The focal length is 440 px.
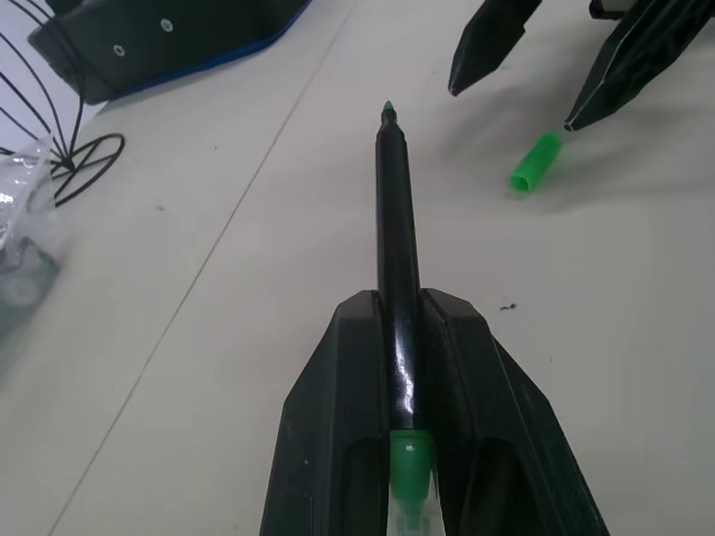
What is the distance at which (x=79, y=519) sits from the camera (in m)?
0.191

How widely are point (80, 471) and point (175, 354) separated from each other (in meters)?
0.068

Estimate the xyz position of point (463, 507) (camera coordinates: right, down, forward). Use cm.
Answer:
(1.5, 3.5, 6.4)

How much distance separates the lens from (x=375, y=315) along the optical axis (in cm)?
8.0

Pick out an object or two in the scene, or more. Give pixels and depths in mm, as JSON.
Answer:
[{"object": "marker", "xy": [398, 261], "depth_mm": 97}]

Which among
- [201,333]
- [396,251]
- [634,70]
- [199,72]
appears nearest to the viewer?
[396,251]

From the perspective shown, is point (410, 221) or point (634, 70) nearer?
point (410, 221)

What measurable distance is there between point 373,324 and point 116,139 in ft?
1.777

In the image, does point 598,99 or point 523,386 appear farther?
point 598,99

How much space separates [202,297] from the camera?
0.251 m

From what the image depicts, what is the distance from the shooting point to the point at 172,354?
0.759 feet

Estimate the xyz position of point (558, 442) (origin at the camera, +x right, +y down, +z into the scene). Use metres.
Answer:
(0.027, 0.024, 0.060)

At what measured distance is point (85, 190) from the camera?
0.445m

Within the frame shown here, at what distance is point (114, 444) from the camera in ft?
0.687

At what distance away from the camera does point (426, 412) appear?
0.255 feet

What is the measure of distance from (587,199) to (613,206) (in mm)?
11

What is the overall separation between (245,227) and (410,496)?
22.9 cm

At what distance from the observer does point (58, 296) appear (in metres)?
0.330
